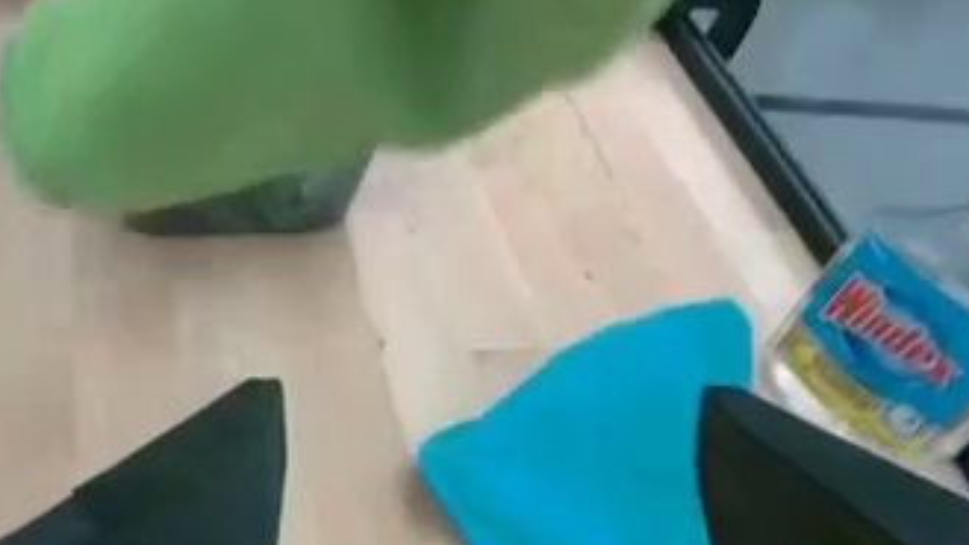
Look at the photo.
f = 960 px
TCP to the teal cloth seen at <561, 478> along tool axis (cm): 24.4
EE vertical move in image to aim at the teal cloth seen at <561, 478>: down
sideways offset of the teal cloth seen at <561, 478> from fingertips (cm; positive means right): 5.2
